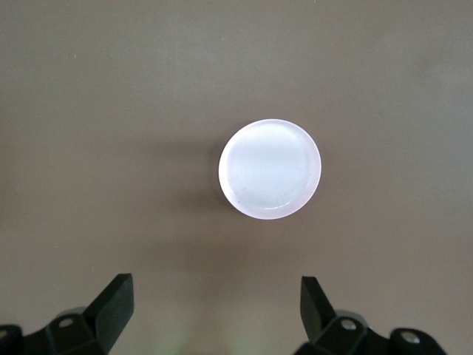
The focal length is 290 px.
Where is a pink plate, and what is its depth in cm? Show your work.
Position in the image: (269, 168)
Opposite edges: (218, 169), (321, 169)
Span in pixels = 321 - 218 = 103 px
True span ≈ 18.6 cm
Depth = focal length × true span / span in pixels = 290 × 18.6 / 103 = 52.4 cm
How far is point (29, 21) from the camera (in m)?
0.446
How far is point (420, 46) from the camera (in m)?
0.489
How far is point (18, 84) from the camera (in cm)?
46.9
